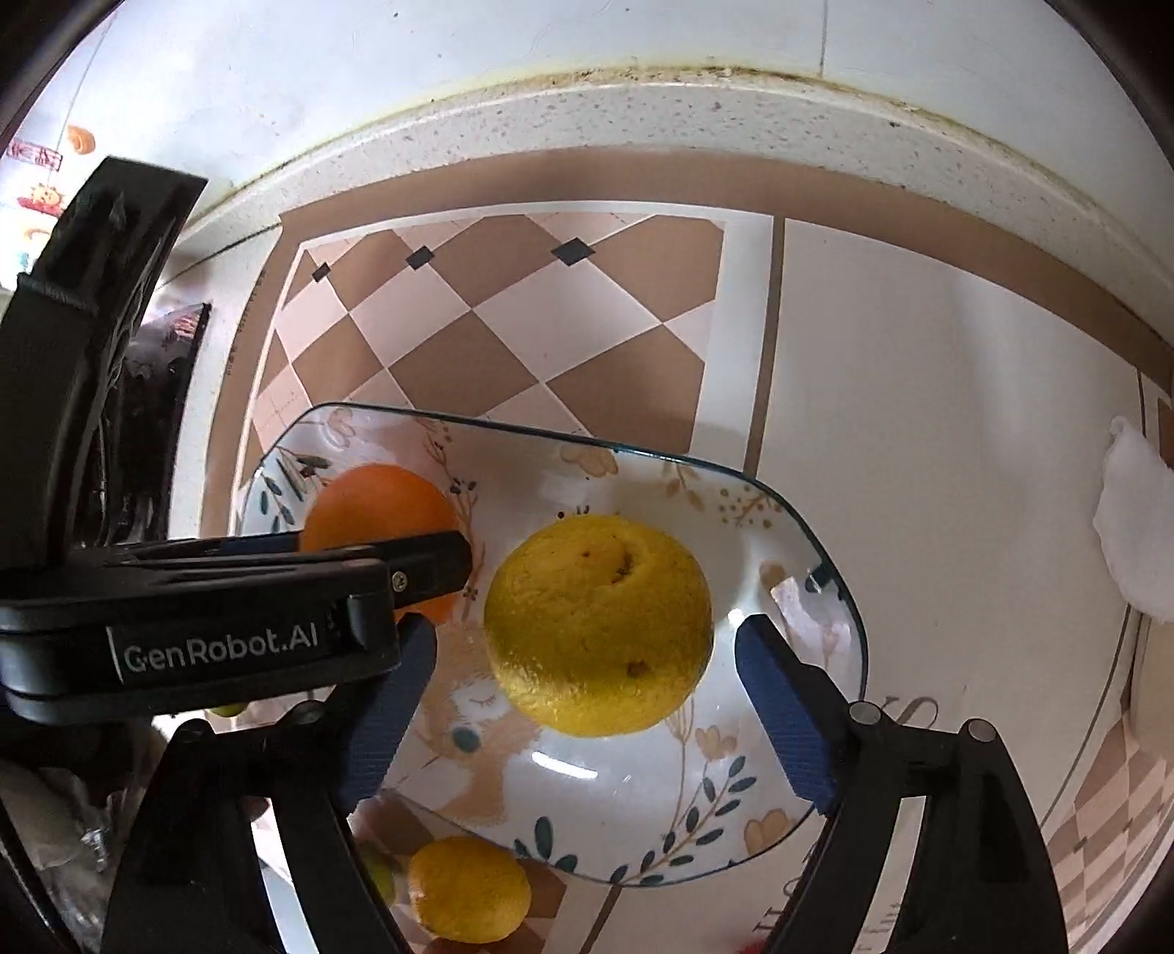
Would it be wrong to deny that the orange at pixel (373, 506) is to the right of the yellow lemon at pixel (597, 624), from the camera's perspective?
No
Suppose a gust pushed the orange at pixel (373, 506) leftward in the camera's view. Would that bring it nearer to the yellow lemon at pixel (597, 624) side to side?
No
